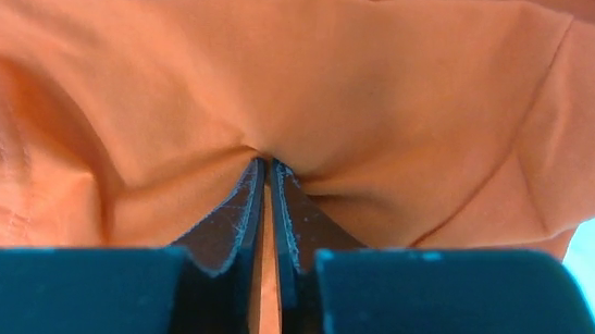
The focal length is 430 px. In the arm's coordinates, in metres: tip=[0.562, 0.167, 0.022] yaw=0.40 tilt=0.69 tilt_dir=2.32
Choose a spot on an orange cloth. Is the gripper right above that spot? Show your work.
Orange cloth: at (392, 22)
Going straight down, the gripper lands at: (267, 170)
Error right in the picture ≈ 0.040 m
Error up in the picture ≈ 0.050 m
Picture right, in the arm's axes = (cos(yaw), sin(yaw)) = (cos(0.40), sin(0.40)) = (0.921, 0.389)
Picture up, in the arm's axes = (-sin(yaw), cos(yaw)) = (-0.389, 0.921)
Move = error right × picture right + error up × picture up = 0.040 × (0.921, 0.389) + 0.050 × (-0.389, 0.921) = (0.017, 0.062) m
New position = tip + move = (0.562, 0.167) + (0.017, 0.062) = (0.579, 0.229) m
Length of the move = √(0.017² + 0.062²) = 0.064 m
Lined up (within 0.02 m)? 0.064 ≥ 0.02, so no
